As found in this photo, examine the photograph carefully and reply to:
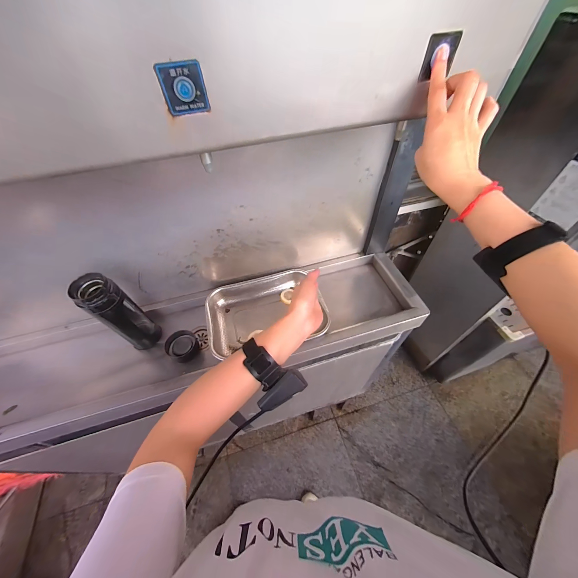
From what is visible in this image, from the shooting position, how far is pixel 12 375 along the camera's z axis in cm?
62.5

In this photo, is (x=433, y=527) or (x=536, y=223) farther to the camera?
(x=433, y=527)

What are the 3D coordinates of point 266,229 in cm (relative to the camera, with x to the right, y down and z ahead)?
(-5.3, -13.9, 57.4)

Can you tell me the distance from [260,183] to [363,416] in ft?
4.312

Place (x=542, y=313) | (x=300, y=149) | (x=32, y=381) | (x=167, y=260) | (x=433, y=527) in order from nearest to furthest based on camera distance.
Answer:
(x=542, y=313) → (x=300, y=149) → (x=167, y=260) → (x=32, y=381) → (x=433, y=527)

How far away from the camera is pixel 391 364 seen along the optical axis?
1.520m

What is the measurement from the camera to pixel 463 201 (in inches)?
11.05

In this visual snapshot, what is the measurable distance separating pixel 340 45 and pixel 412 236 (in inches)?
36.58

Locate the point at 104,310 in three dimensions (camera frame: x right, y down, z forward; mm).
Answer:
(-362, 42, 482)

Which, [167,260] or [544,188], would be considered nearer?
[167,260]

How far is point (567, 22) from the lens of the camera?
567 millimetres

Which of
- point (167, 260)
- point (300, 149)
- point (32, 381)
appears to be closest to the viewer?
point (300, 149)

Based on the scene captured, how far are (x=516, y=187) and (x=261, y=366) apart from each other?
0.930 meters

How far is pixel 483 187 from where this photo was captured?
0.268 metres

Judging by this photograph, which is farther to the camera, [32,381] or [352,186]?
[32,381]

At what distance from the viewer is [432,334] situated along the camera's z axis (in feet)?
4.185

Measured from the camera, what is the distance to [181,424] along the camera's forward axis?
29.8 cm

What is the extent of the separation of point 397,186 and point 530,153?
0.472m

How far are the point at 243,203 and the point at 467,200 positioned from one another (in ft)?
1.269

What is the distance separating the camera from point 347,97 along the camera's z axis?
0.581 m

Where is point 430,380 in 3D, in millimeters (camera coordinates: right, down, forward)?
(824, 532, 1423)

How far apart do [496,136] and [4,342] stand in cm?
150.3

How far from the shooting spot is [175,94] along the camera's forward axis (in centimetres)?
25.1
